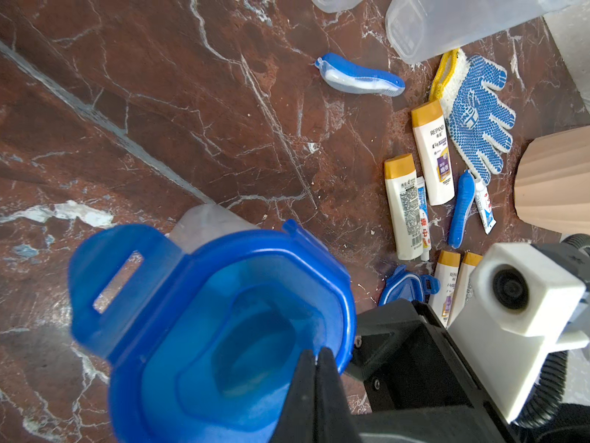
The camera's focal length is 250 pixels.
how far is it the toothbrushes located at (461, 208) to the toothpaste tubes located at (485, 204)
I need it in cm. Approximately 6.0 centimeters.
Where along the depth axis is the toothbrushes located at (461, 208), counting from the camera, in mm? Its depth is about 348 millimeters.
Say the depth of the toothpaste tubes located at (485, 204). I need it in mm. It's 369 millimeters away.
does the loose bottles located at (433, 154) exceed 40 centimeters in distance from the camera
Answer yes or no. no
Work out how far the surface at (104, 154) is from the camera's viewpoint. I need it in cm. Approximately 18.1 centimeters.
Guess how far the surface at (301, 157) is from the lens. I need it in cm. It's 24.2 centimeters away.
